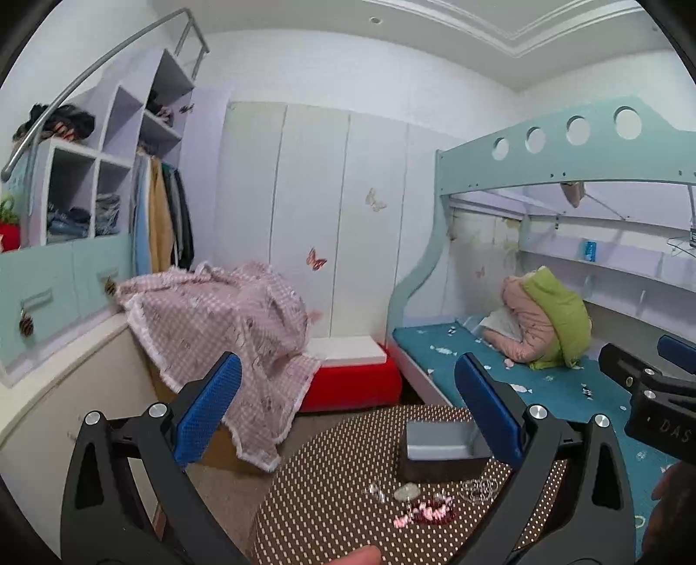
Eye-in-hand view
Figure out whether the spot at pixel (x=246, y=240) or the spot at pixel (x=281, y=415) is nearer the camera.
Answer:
The spot at pixel (x=281, y=415), by the look of it.
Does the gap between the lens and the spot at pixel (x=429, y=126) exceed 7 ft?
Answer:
No
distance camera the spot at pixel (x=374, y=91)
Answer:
It's roughly 4.8 ft from the lens.
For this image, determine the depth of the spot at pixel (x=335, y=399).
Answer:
That's 4.6 ft.
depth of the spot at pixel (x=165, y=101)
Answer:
Roughly 3.5 ft from the viewpoint.
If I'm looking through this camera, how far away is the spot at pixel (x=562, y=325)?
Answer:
Looks like 3.6 ft.
